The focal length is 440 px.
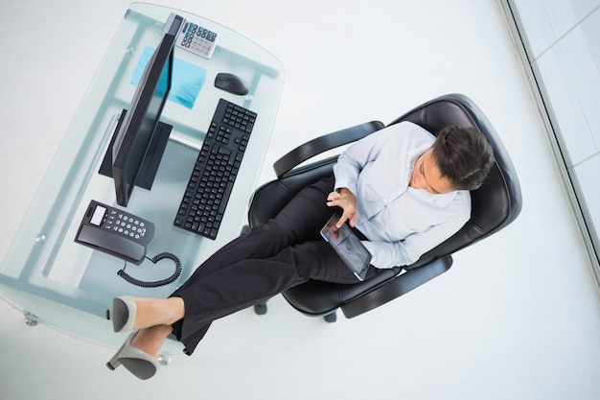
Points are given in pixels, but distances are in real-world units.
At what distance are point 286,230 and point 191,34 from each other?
867mm

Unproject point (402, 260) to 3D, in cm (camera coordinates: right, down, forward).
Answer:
(37, 22, 161)

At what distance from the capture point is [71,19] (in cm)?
235

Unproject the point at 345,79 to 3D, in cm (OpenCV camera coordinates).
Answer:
(27, -72, 264)

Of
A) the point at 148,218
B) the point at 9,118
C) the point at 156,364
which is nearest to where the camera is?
the point at 156,364

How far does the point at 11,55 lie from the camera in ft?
7.33

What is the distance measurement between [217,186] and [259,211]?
0.75 ft

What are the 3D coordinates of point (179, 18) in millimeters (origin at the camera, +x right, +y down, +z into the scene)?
(-476, -717, 1742)

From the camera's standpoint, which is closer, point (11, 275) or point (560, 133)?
point (11, 275)

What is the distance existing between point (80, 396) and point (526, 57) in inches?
125

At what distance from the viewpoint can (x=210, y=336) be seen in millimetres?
2023

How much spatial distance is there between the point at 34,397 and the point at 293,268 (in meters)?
1.23

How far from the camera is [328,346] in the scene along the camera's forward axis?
214cm

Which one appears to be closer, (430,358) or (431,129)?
(431,129)

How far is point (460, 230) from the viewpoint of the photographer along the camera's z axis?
152 centimetres

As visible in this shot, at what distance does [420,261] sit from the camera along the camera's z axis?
1.66m

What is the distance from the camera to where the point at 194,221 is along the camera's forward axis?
1.51 meters

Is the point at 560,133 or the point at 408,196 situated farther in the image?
the point at 560,133

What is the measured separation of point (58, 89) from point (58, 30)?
0.35 meters

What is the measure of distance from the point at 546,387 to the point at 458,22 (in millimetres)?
2275

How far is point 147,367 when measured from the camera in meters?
1.25

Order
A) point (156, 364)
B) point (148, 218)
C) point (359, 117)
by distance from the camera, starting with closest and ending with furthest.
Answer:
point (156, 364), point (148, 218), point (359, 117)

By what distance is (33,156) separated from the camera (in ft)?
6.90
